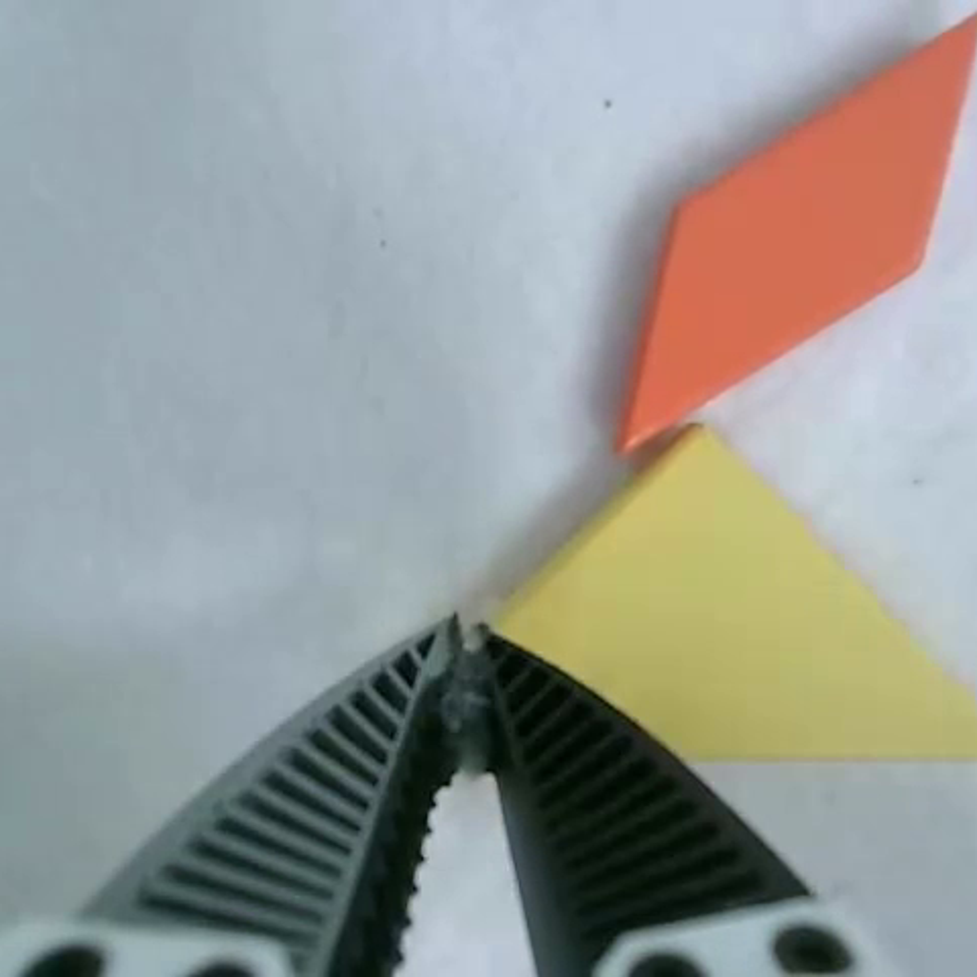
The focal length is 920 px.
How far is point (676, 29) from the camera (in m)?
0.130
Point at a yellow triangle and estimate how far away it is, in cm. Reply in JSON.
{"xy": [697, 605], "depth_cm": 12.9}
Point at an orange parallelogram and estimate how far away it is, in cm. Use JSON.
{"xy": [819, 222], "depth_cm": 12.4}
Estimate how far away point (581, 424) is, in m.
0.136
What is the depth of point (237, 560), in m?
0.139
